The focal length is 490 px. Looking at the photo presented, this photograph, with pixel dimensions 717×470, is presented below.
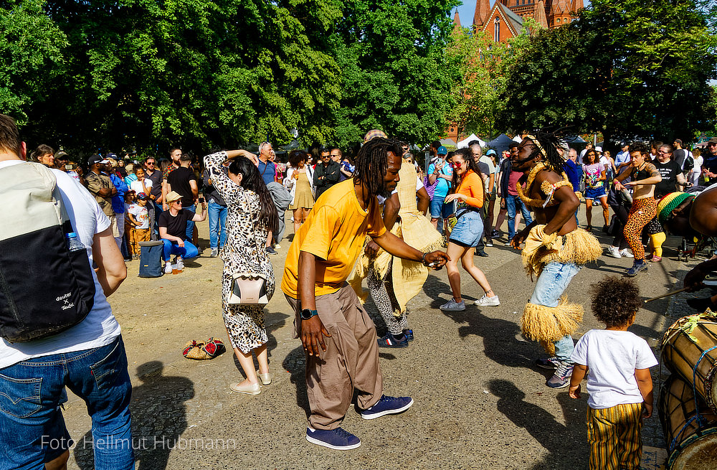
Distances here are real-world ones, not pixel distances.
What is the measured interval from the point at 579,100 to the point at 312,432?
35.8m

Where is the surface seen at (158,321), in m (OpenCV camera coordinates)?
(-2.43, 1.06, 5.96)

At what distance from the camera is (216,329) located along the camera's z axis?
5.66 m

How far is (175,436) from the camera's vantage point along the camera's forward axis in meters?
3.41

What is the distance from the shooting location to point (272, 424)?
3.57 meters

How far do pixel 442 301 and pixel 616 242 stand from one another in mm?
4802

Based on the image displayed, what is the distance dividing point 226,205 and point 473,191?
374cm

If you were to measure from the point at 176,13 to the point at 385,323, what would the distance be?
57.2 ft

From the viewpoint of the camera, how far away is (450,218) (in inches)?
292

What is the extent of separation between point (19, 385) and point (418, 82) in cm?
3014

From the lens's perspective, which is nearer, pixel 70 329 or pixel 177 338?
pixel 70 329

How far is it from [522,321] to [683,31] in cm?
3304

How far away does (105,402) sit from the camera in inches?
91.4

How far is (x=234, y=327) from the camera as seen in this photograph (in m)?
3.93

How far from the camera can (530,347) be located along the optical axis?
16.3 feet

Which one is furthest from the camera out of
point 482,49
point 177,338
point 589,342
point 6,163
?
point 482,49

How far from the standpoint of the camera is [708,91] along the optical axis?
104 ft

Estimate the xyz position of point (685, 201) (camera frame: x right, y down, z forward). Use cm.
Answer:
(202, -21, 302)

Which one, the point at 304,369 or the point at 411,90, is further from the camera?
the point at 411,90

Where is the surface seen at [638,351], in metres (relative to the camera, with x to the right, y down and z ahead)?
(1.51, 0.63, 2.64)

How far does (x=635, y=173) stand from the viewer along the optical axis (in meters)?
8.91

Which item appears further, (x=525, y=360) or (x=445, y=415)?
(x=525, y=360)

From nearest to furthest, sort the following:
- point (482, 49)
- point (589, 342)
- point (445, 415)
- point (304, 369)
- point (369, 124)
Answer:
point (589, 342) < point (445, 415) < point (304, 369) < point (369, 124) < point (482, 49)
